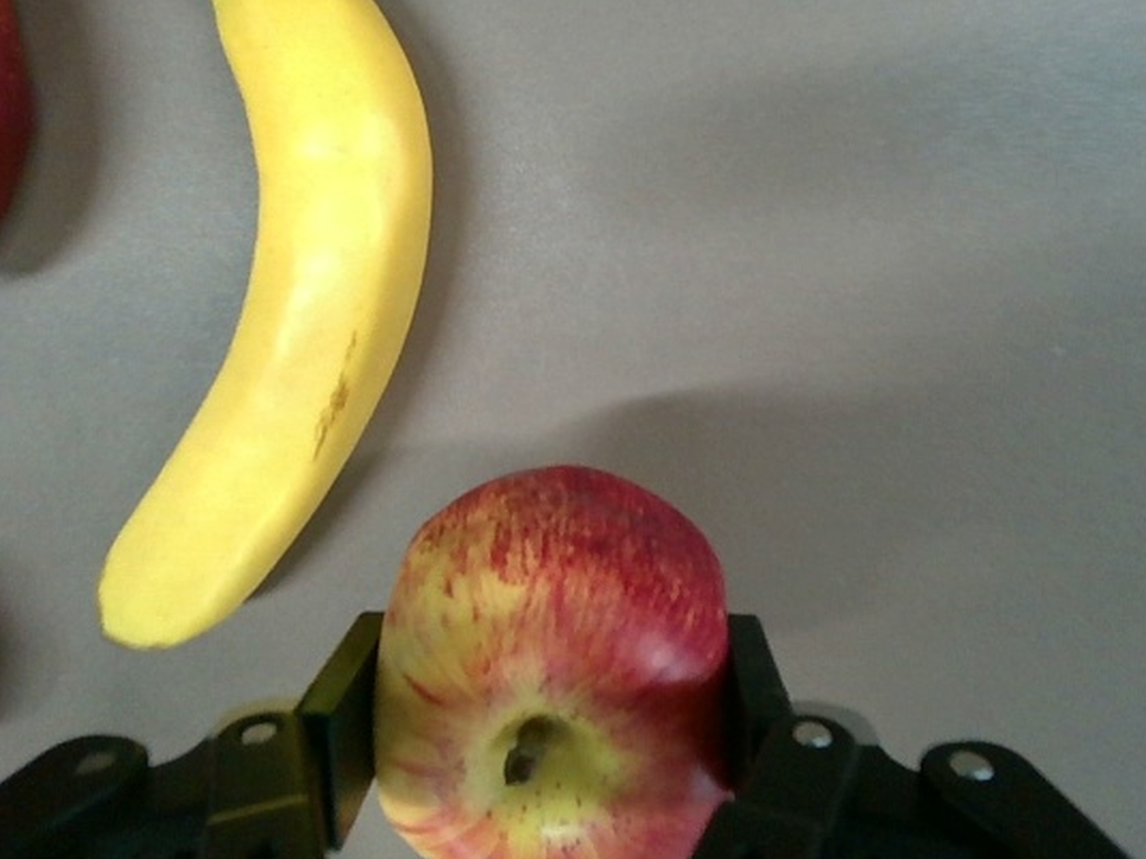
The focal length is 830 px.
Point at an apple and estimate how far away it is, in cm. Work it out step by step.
Position in the image: (551, 647)
Endpoints: (378, 668), (725, 668)
Apparent span = 725 - 378 = 347 px
Actual span ≈ 5.7 cm
Depth = focal length × actual span / apparent span = 830 × 5.7 / 347 = 13.6 cm
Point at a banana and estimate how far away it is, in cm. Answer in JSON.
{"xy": [313, 52], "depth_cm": 18.0}
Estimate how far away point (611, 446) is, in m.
0.225
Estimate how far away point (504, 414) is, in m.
0.226
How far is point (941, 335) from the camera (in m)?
0.213
